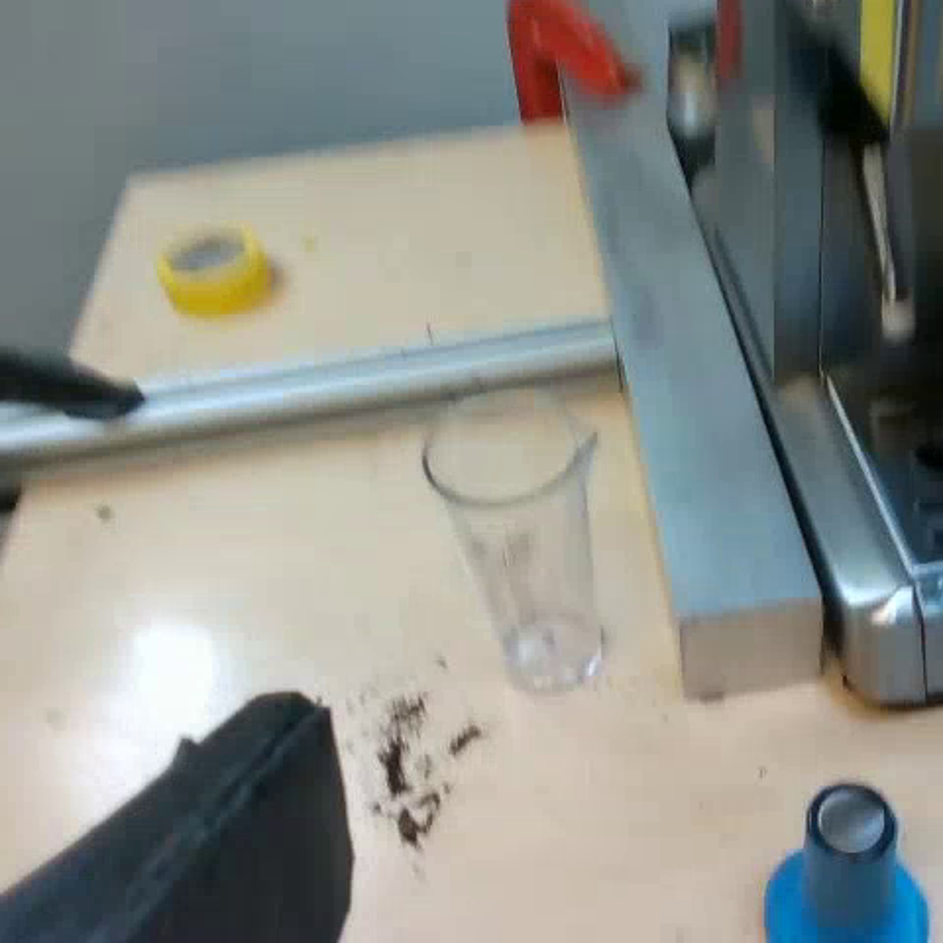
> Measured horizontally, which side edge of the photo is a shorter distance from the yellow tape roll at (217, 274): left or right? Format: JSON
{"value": "left"}
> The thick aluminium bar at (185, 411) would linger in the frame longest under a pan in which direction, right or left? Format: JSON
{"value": "left"}
